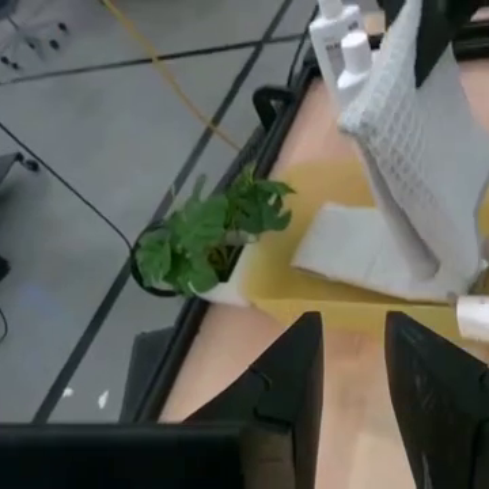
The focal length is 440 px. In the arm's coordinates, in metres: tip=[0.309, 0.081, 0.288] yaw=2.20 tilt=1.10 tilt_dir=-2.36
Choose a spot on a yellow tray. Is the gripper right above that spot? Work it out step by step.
Yellow tray: at (356, 307)
Spot straight below the gripper: below the image
Error right in the image ≈ -0.036 m
Error up in the image ≈ 0.162 m
Image right, in the arm's axes = (cos(yaw), sin(yaw)) = (cos(2.20), sin(2.20)) = (-0.589, 0.808)
Image up, in the arm's axes = (-sin(yaw), cos(yaw)) = (-0.808, -0.589)
Move = error right × image right + error up × image up = -0.036 × (-0.589, 0.808) + 0.162 × (-0.808, -0.589) = (-0.110, -0.125) m
New position = tip + move = (0.309, 0.081) + (-0.110, -0.125) = (0.199, -0.044) m
Distance to move = √((-0.110)² + (-0.125)²) = 0.167 m
Lined up (within 0.02 m)? 0.167 ≥ 0.02, so no
